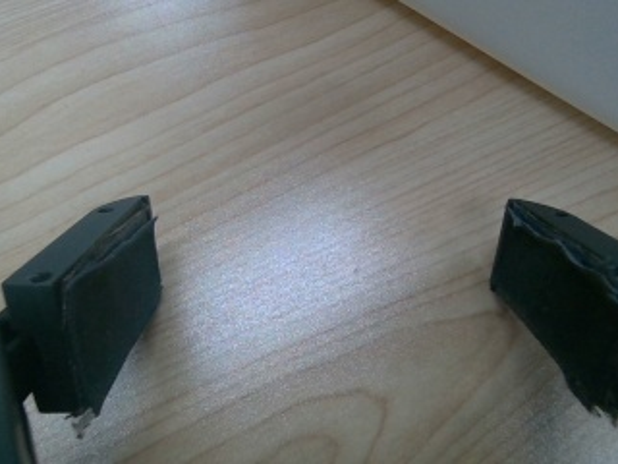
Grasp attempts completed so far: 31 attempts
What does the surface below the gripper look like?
It is a light surface with a wood-grain pattern and a slight shine.
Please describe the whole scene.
Two dark gripper fingers are spread apart over a pale wood-grain surface, with nothing between them. A bright patch of reflected light shows near the middle, and part of a plain pale object or panel is visible in the top right corner.
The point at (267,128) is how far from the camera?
About 0.134 m.
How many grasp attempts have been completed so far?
31 grasp attempts have been completed so far.
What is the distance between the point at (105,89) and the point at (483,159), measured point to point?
About 0.125 m.
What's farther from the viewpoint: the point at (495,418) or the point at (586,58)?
The point at (586,58).
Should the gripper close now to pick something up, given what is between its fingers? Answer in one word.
No
